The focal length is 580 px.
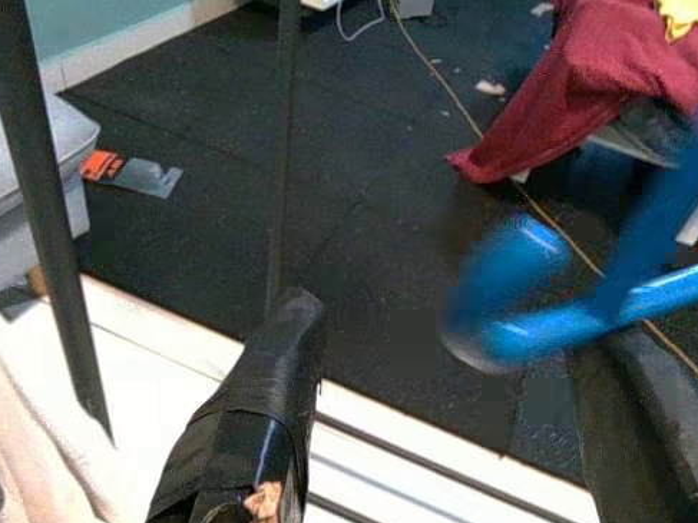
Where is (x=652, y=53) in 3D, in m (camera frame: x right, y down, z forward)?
(0.591, -0.404, 1.083)

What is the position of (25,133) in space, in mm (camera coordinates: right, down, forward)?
(-140, -55, 261)

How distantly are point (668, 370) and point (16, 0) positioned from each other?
25.7cm

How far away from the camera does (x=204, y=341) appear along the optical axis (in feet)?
3.144

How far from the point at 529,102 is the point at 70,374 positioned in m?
1.076

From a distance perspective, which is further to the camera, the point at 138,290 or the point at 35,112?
the point at 138,290

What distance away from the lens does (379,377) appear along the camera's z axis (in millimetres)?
956

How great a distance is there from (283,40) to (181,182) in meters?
0.759

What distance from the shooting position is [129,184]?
1.192 meters

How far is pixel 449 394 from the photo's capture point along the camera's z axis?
95.0cm

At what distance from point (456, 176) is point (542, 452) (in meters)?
0.706

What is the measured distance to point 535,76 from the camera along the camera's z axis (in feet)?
3.987

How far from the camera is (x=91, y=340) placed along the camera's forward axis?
0.377 meters

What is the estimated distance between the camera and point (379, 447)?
2.849ft

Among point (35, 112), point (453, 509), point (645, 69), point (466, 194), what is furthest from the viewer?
point (466, 194)

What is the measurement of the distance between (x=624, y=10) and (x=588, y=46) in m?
0.118

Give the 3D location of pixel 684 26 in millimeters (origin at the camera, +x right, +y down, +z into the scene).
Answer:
(676, -474, 1117)

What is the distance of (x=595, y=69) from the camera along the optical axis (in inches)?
42.42

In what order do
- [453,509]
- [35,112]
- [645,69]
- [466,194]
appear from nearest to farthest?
[35,112]
[453,509]
[645,69]
[466,194]

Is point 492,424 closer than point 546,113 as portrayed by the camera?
Yes

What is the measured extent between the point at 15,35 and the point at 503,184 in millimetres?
1276

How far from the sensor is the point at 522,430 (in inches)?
36.27
